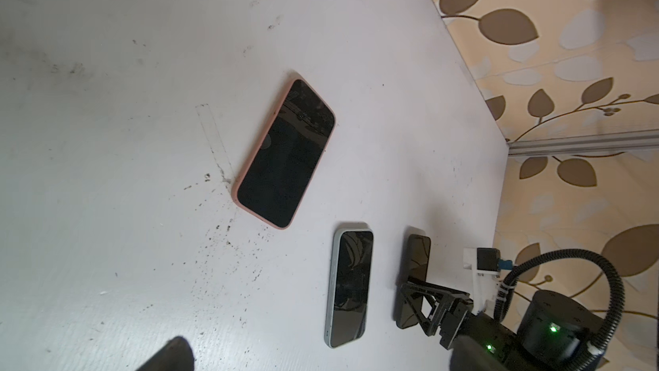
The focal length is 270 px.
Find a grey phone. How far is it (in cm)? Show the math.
Location: (348, 289)
Edges: (343, 344), (354, 224)
Size in pixels = sqrt((354 - 343)^2 + (344 - 224)^2) = 121 px
Physical size: about 15.6 cm
Depth = focal length * physical size / size in pixels = 270 * 15.6 / 121 = 34.8 cm
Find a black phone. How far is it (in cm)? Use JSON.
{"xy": [417, 252], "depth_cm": 47.1}
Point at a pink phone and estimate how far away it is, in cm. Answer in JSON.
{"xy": [285, 154], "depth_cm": 28.8}
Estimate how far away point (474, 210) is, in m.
0.67
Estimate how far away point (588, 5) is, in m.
0.45
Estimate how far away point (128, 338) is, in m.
0.21
